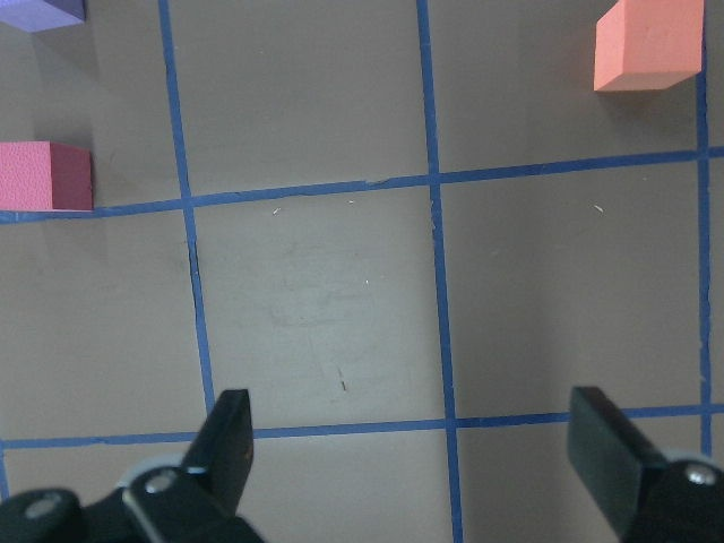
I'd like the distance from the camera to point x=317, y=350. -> 52.3cm
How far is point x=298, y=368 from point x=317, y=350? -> 2.7cm
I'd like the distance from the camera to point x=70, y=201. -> 48.5cm
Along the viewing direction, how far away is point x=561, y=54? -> 47.1cm
